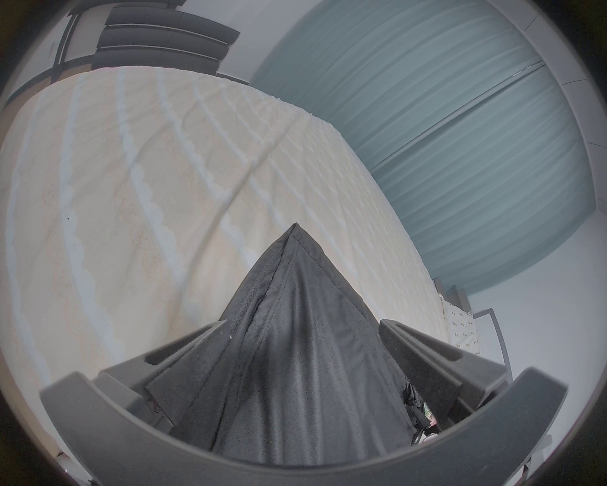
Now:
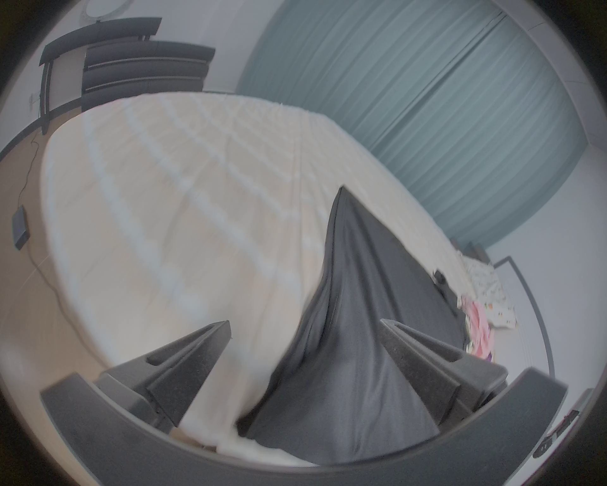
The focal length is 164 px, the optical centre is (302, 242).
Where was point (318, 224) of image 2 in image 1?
[233, 284]
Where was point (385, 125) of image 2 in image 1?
[393, 148]
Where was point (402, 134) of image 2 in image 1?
[410, 161]
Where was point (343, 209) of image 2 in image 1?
[293, 255]
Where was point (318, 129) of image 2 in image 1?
[314, 135]
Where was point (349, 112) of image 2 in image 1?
[359, 127]
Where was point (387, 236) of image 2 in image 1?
[356, 295]
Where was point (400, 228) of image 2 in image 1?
[380, 277]
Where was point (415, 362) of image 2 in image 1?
on the gripper
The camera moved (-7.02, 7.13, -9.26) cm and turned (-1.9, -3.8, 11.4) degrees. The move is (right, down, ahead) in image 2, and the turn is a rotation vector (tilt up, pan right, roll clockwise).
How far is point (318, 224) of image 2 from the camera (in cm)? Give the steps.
Match in image 1: (233, 284)
Lens distortion: small
With the camera's turn undone = (233, 284) rotated by (1.9, 3.8, -11.4) degrees = (255, 289)
Disparity in y = 289 - 224 = 65 px
Pixels from centre = 289 - 242 = 47 px
Depth = (focal length * move down - pixels from centre * move ahead) / disparity = (164 * 7.13 - 47 * (-9.26)) / 65 = (1169.32 - (-435.22)) / 65 = 1604.54 / 65 = 24.7 cm
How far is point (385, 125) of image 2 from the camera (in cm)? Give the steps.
Match in image 1: (393, 148)
Lens distortion: too large to triangulate
Depth by eye: about 113.3 cm
